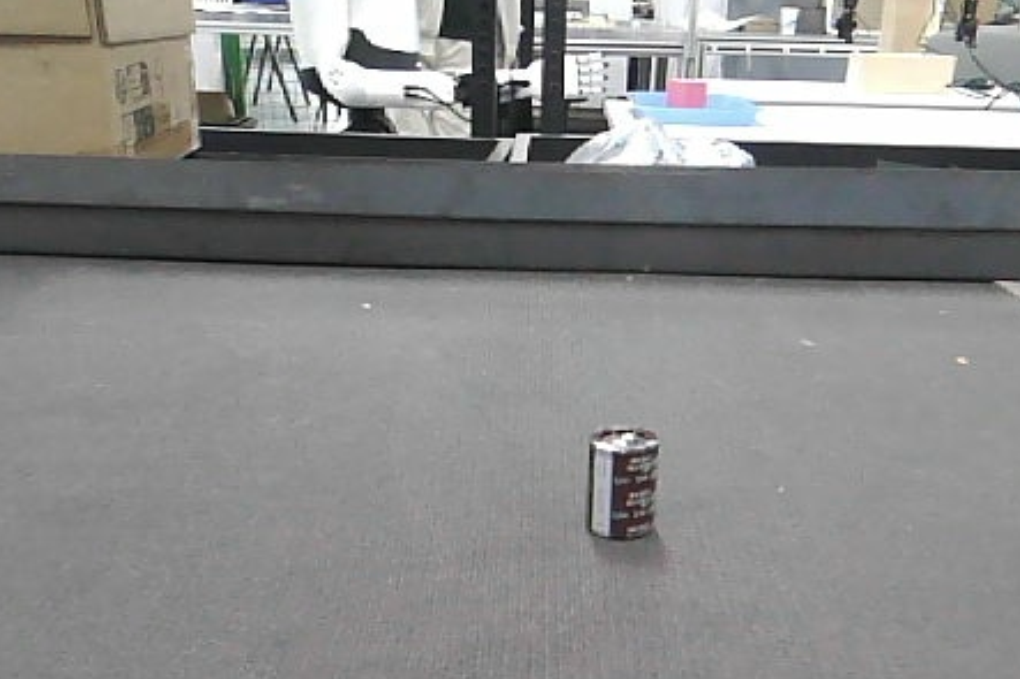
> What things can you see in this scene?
I can see a small dark cylinder with a silver stripe on a dark grey surface, with cardboard boxes, a white robot arm, a crumpled plastic bag, and a pink object on something blue in the background.
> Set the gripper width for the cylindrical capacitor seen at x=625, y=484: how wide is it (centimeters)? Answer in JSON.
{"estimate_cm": 3.0}
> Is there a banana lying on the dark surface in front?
No, there is no banana on the dark surface.
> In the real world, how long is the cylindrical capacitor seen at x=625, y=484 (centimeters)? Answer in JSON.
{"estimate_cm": 4.8}
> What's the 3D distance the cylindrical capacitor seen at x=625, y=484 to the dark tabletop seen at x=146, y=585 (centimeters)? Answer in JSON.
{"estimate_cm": 19.8}
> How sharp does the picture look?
Somewhat soft and grainy.
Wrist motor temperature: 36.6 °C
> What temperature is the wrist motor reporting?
The wrist motor is reporting 36.6 °C.
